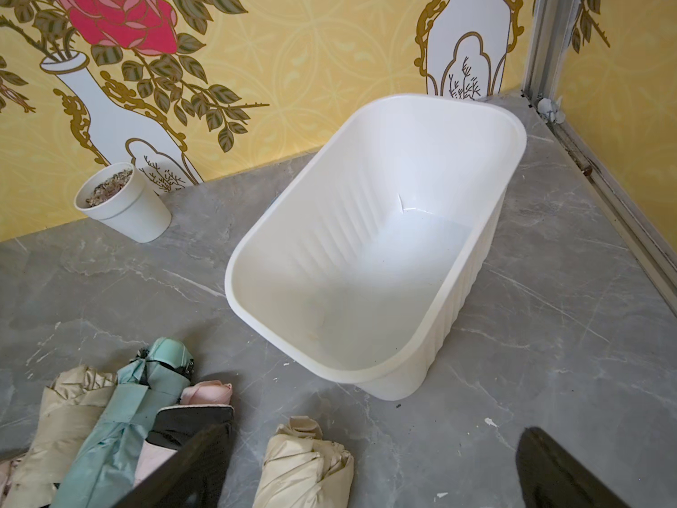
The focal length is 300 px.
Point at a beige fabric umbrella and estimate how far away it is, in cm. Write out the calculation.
Pixel: (308, 469)
Opposite edges: (261, 474), (349, 492)
Size in pixels = √((349 - 261)² + (492 - 474)²) = 90 px
Actual size ≈ 7.1 cm
Depth = focal length × actual size / size in pixels = 300 × 7.1 / 90 = 23.7 cm
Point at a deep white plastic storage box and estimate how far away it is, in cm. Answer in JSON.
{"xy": [356, 263], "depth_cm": 37.1}
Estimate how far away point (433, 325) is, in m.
0.195
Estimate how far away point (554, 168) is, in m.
0.396
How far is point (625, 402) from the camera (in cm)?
25.2
